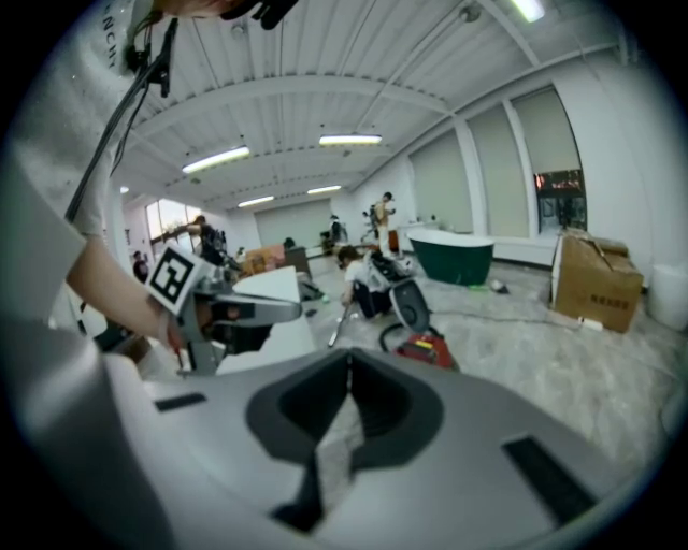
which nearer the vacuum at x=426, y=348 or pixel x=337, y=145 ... the vacuum at x=426, y=348
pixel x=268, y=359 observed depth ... 0.79 metres
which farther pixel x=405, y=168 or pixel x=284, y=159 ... pixel x=405, y=168
